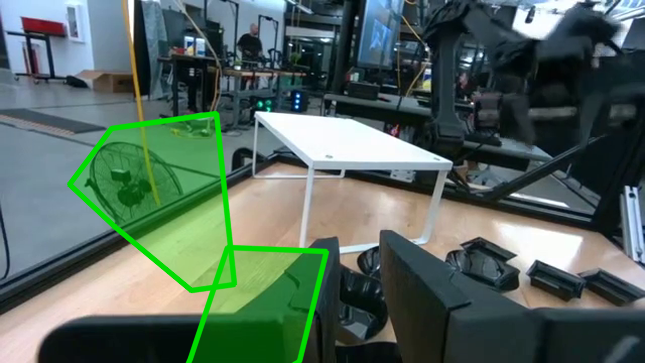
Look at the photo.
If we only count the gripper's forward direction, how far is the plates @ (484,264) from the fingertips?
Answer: I'd say 27.1 cm.
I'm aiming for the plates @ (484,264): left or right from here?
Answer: Right.
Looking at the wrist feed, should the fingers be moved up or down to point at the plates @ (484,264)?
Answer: Move down in the image.
